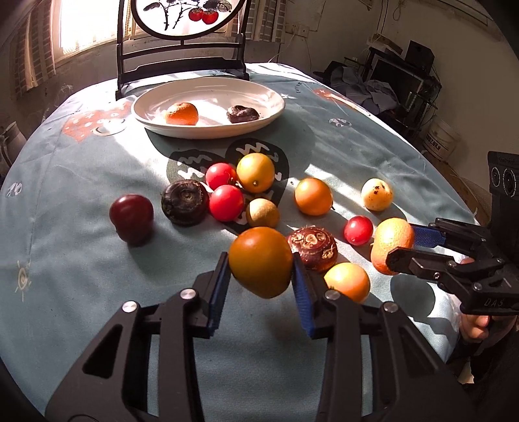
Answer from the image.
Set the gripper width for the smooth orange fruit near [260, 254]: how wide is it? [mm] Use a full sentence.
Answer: The estimated width of the smooth orange fruit near [260, 254] is 34mm.
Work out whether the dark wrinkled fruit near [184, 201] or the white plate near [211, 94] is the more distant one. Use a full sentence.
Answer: Seen from the camera, of the dark wrinkled fruit near [184, 201] and the white plate near [211, 94] the further one is the white plate.
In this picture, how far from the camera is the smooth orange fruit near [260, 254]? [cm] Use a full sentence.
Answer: In camera coordinates, the smooth orange fruit near [260, 254] has a depth of 10.0cm.
